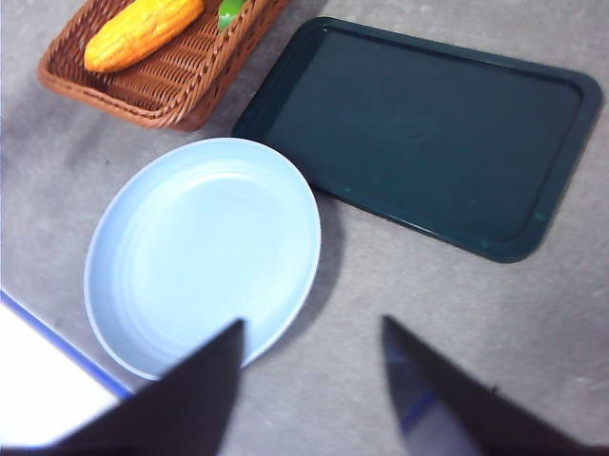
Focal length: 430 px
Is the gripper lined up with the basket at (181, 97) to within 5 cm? no
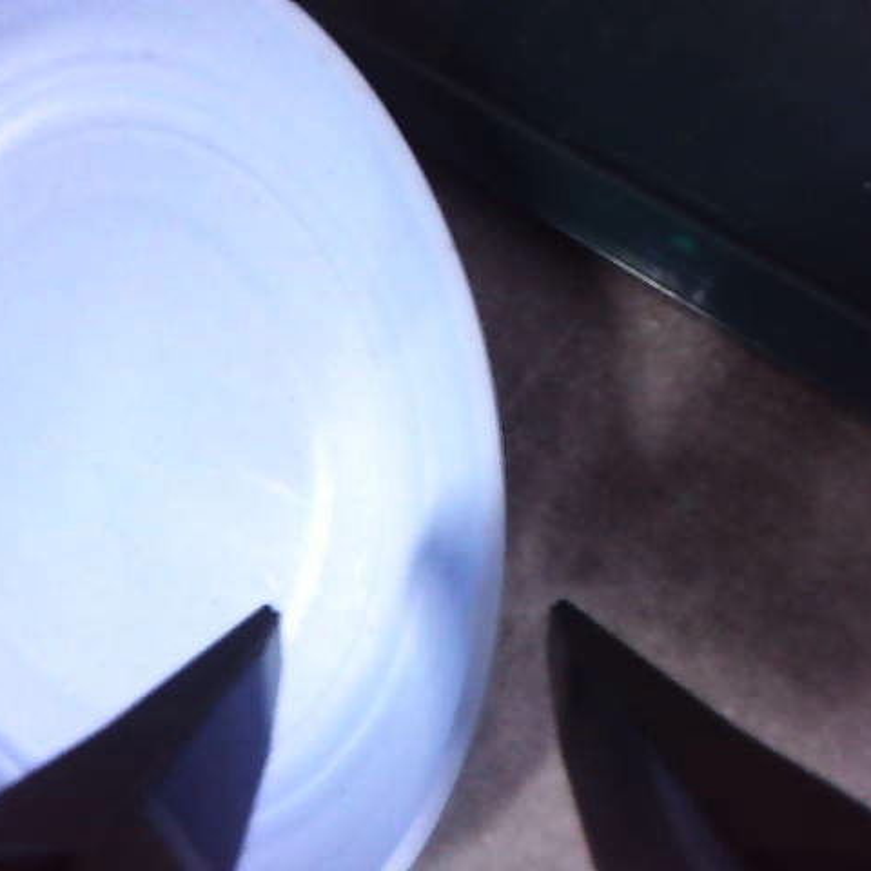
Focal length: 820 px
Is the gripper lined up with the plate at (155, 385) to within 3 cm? no
